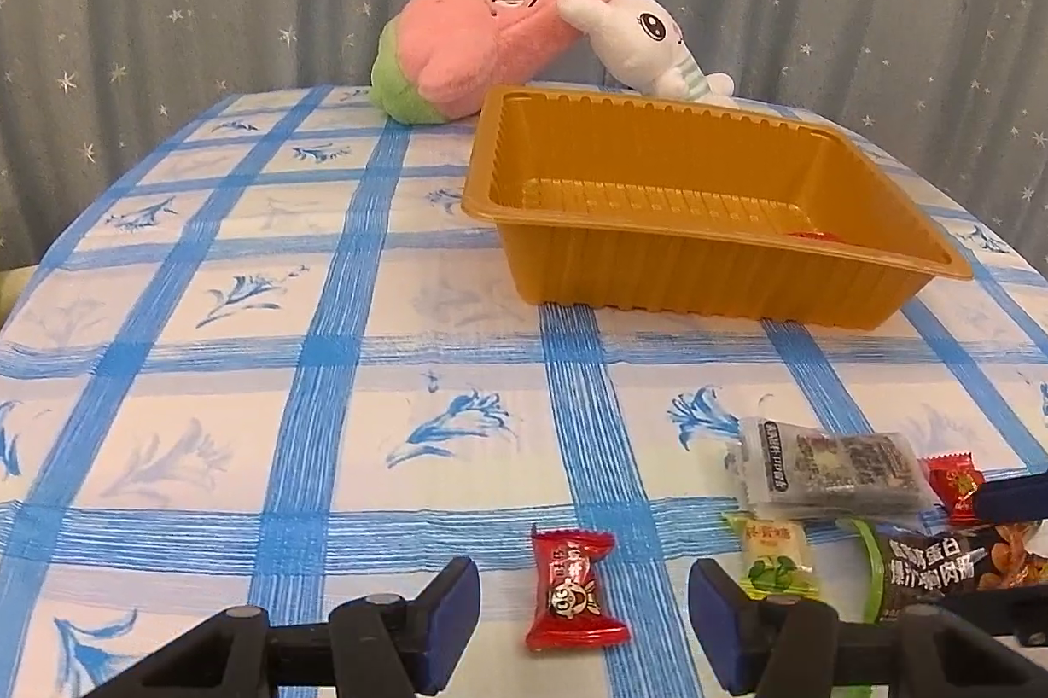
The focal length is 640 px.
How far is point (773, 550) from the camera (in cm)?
20.6
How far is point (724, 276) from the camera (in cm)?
30.7
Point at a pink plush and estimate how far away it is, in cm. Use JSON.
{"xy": [458, 39], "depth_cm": 45.4}
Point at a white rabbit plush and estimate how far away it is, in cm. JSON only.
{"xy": [634, 36], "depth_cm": 46.9}
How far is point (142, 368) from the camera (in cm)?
25.3
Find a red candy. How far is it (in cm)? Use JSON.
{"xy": [572, 617], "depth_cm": 18.2}
